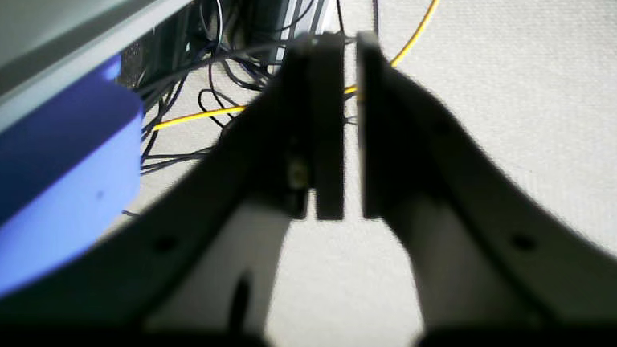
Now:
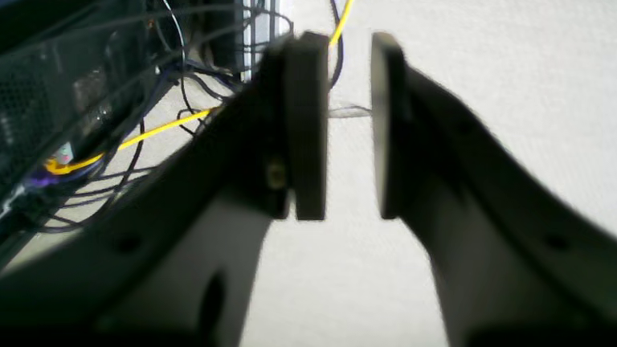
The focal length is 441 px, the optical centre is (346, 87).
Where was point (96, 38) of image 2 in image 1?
hidden
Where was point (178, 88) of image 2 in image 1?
[205, 69]
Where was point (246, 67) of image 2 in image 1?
[276, 62]
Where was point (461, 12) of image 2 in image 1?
[499, 48]
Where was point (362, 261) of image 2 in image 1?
[340, 263]
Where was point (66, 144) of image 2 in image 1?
hidden
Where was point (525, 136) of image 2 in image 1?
[530, 176]
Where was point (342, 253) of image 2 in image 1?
[322, 252]
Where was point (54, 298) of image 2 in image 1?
on the gripper
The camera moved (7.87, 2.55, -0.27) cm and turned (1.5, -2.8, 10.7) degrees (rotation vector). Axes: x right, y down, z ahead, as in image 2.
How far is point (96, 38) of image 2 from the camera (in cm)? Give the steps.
Match in image 1: hidden, so can't triangulate
Estimated depth ≈ 54.2 cm
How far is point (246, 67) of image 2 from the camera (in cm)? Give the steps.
Match in image 1: (276, 62)
Lens distortion: small
Without the rotation = (276, 62) rotated by (-1.5, 2.8, -10.7) degrees = (296, 85)
Disparity in x = 296 - 246 = 50 px
Pixels from centre = 296 - 346 = -50 px
Depth = (focal length × move right - pixels from centre × move ahead) / disparity = (441 × 7.87 - (-50) × (-0.27)) / 50 = (3470.67 - 13.5) / 50 = 3457.17 / 50 = 69.1 cm
